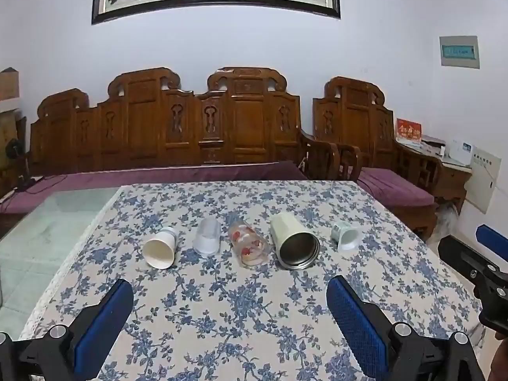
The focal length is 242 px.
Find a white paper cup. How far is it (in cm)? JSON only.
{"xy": [160, 249], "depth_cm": 48.1}
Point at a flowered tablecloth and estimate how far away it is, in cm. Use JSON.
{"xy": [231, 322], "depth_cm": 37.5}
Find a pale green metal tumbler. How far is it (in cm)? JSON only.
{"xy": [294, 241], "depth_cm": 50.2}
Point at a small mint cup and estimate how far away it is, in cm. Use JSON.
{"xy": [345, 240], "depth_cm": 53.5}
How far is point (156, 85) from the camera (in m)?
1.405
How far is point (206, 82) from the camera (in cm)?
144.5
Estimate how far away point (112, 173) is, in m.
1.441
